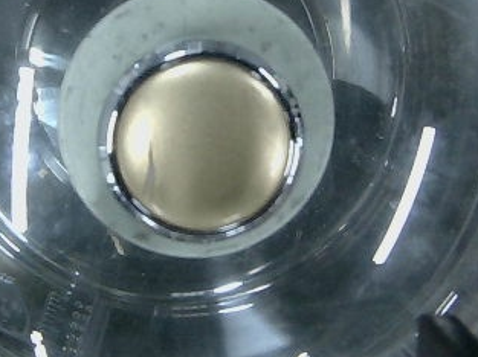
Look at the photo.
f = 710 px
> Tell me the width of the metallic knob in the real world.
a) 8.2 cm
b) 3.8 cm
b
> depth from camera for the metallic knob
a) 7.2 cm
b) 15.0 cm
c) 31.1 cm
b
